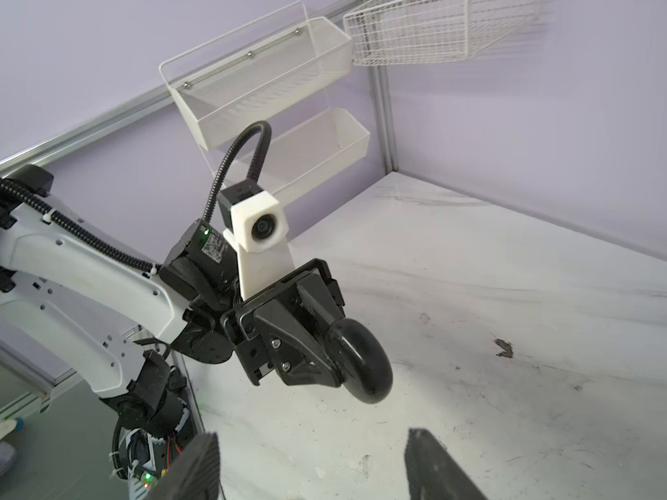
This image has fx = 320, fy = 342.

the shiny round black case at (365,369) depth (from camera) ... 173 mm
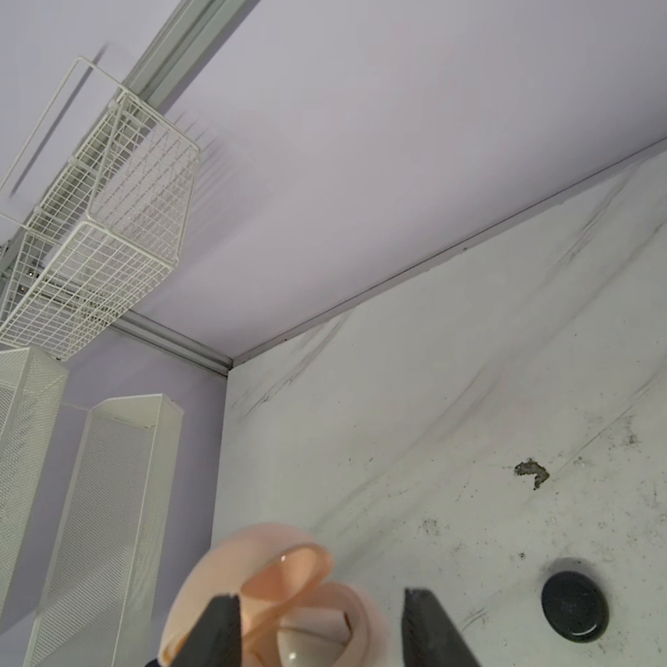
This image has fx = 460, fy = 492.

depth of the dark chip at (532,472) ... 446 mm
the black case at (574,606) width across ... 49 mm
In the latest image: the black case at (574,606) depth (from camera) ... 370 mm
